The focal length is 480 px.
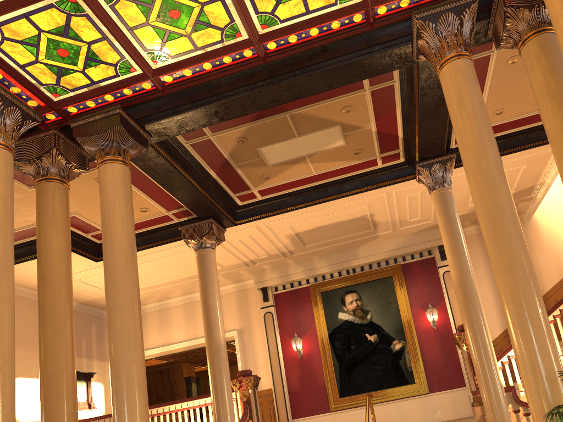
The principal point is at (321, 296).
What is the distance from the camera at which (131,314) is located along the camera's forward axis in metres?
5.03

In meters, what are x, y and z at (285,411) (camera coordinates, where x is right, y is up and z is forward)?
(-0.85, -3.02, 12.46)

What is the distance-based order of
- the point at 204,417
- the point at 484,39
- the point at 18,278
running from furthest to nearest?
the point at 18,278, the point at 204,417, the point at 484,39

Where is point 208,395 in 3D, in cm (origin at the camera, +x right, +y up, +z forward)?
(-215, -196, 936)

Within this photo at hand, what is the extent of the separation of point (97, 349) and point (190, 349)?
2.55m

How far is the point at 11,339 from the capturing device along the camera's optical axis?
445 centimetres

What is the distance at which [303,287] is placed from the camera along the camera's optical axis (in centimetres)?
1320

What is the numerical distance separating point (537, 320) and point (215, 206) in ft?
18.8

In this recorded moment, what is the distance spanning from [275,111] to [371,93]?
132cm

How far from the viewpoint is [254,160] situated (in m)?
7.50

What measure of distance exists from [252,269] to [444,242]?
21.1ft

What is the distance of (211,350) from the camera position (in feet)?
26.6

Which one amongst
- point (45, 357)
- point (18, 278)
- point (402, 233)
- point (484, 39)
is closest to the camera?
point (45, 357)

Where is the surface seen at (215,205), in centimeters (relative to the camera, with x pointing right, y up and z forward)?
(-179, 155, 817)

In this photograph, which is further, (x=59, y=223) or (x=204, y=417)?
(x=204, y=417)

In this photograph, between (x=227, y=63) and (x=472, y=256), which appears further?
(x=472, y=256)

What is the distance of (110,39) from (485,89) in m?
4.91

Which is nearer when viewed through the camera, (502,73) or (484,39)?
(484,39)

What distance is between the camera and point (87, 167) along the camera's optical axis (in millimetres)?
5999

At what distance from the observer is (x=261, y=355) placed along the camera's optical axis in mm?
13291

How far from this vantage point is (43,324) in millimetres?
5147

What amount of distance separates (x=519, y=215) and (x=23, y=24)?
37.4 feet

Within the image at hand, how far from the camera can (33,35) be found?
4650 millimetres
